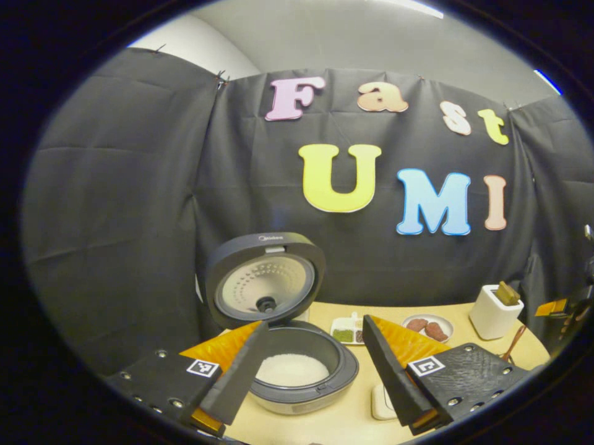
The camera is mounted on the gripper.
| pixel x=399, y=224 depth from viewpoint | 0.78 m |
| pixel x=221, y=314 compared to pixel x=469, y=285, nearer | Pixel x=221, y=314 |
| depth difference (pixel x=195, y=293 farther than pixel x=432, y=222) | 0.17 m |
